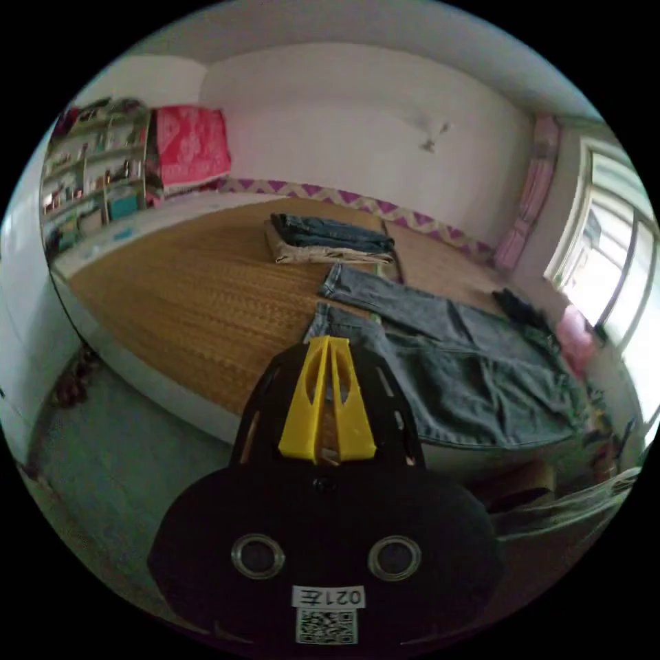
Question: I need to know if pixel (265, 205) is closer than 0.8 m to the camera. Return a boolean.
Answer: false

Question: Compute the depth of pixel (282, 207) in camera coordinates. Measure in meters. Tell me briefly.
Answer: Approximately 1.270 m.

Question: Depth reading at pixel (234, 375), in meters? Tell me briefly.
Answer: Maybe 0.262 m.

Question: How far apart, point to point, are pixel (221, 344) and pixel (234, 375), in meters? Tell me briefly.
Answer: Estimated: 0.068 m.

